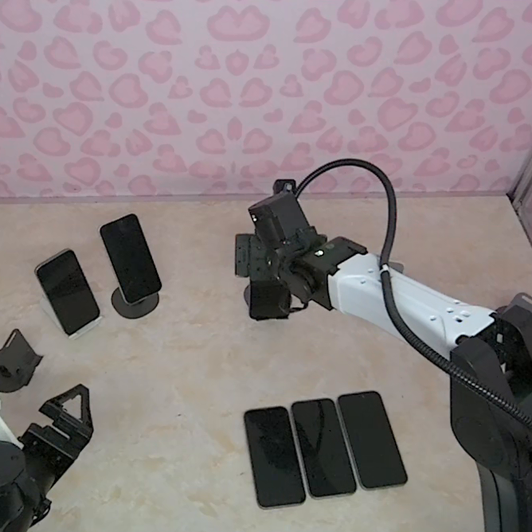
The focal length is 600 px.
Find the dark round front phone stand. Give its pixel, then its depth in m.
(11, 369), 0.922 m
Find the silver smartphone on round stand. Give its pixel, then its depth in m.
(131, 260), 0.987 m
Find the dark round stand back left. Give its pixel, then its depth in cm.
(131, 309), 105.0 cm
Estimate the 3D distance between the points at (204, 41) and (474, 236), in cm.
65.7
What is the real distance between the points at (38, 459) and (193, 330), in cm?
41.3
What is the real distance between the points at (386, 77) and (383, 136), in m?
0.136
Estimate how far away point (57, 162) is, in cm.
118.7
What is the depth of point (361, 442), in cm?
89.9
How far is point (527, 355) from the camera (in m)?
0.536
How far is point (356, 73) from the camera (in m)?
1.056
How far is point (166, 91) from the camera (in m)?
1.073
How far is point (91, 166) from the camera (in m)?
1.196
